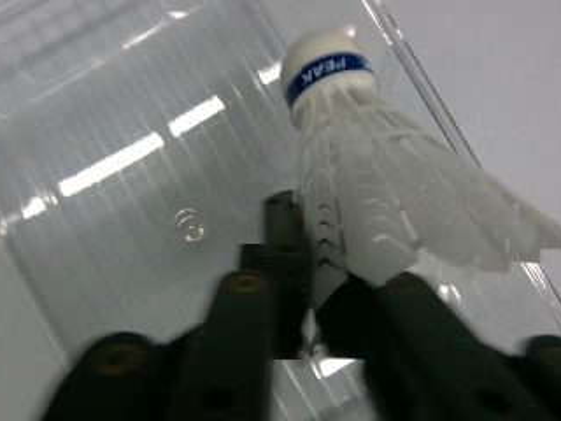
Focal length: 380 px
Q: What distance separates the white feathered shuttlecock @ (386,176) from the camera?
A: 3.1 in.
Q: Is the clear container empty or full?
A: Empty
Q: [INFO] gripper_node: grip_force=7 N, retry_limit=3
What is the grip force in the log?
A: 7 N
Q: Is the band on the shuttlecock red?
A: No, the band is blue.
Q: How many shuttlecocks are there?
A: There is one shuttlecock.
